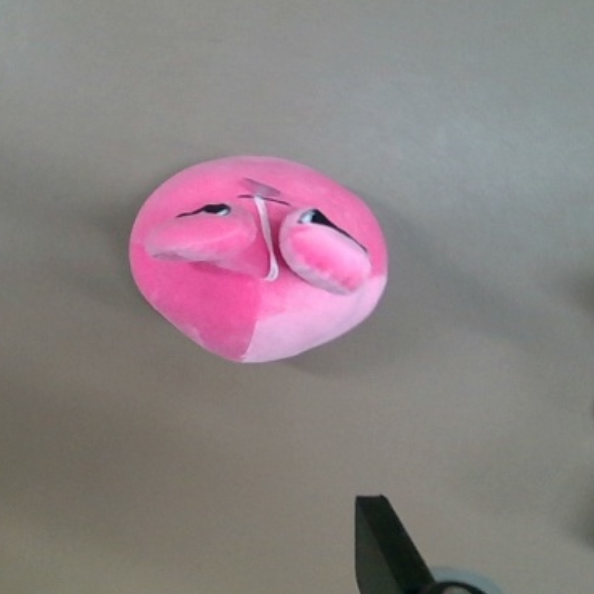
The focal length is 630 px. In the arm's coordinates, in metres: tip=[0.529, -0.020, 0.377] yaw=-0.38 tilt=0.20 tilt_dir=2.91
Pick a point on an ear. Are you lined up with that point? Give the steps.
Ear: pixel (322, 253)
Where the gripper would land: (266, 319)
Offset right in the image: about 0.036 m
Offset up in the image: about 0.048 m
Image right, in the arm's axes = (cos(yaw), sin(yaw)) = (cos(-0.38), sin(-0.38)) = (0.929, -0.371)
Image up, in the arm's axes = (-sin(yaw), cos(yaw)) = (0.371, 0.929)
Move = offset right * image right + offset up * image up = 0.036 * (0.929, -0.371) + 0.048 * (0.371, 0.929) = (0.051, 0.031) m
New position = tip + move = (0.529, -0.020) + (0.051, 0.031) = (0.580, 0.011) m
Length of the move = sqrt(0.051^2 + 0.031^2) = 0.060 m
Lined up (within 0.02 m)? 0.060 >= 0.02, so no
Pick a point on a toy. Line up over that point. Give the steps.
Toy: pixel (258, 255)
Where the gripper would land: (266, 319)
Offset right in the image: about -0.003 m
Offset up in the image: about 0.043 m
Image right, in the arm's axes = (cos(yaw), sin(yaw)) = (cos(-0.38), sin(-0.38)) = (0.929, -0.371)
Image up, in the arm's axes = (-sin(yaw), cos(yaw)) = (0.371, 0.929)
Move = offset right * image right + offset up * image up = -0.003 * (0.929, -0.371) + 0.043 * (0.371, 0.929) = (0.013, 0.041) m
New position = tip + move = (0.529, -0.020) + (0.013, 0.041) = (0.542, 0.021) m
Length of the move = sqrt(0.013^2 + 0.041^2) = 0.043 m
Lined up before the move (within 0.02 m)? 0.043 >= 0.02, so no
